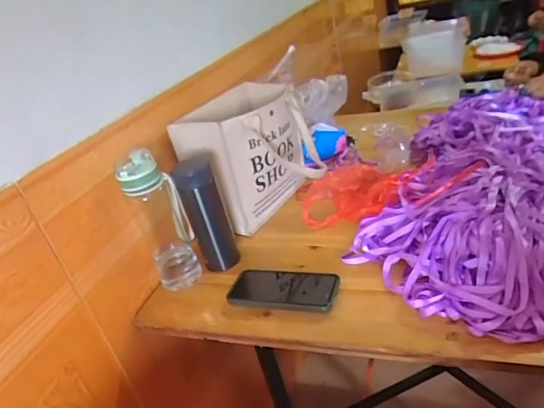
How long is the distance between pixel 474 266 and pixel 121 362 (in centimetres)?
54.0

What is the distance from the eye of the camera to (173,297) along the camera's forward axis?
0.720 metres

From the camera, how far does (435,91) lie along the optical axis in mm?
1988

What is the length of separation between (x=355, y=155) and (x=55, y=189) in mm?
670

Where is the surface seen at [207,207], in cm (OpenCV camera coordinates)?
(-10.4, 0.5, 71.1)

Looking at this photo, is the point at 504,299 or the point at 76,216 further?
the point at 76,216

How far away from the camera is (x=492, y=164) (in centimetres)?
65.7

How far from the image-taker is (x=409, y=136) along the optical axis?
1039mm

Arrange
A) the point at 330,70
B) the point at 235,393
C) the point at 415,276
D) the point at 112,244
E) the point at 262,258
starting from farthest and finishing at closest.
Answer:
the point at 330,70, the point at 235,393, the point at 262,258, the point at 112,244, the point at 415,276

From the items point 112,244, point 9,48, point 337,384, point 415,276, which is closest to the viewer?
point 415,276

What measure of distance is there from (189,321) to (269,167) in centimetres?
32.2

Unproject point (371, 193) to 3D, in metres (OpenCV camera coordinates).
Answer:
(0.176, -0.018, 0.768)

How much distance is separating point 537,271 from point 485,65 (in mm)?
2170

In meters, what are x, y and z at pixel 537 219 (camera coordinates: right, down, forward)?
(0.337, 0.020, 0.545)

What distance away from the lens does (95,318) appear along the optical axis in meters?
0.644

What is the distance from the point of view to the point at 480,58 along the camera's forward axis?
2412 millimetres

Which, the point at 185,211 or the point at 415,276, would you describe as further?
the point at 185,211

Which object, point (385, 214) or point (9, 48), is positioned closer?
point (385, 214)

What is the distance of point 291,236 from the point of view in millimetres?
812

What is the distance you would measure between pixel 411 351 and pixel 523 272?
0.539ft

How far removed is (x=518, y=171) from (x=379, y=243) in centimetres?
23.4

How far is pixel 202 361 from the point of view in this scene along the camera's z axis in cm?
109.1

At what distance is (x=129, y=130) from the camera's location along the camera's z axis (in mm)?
740
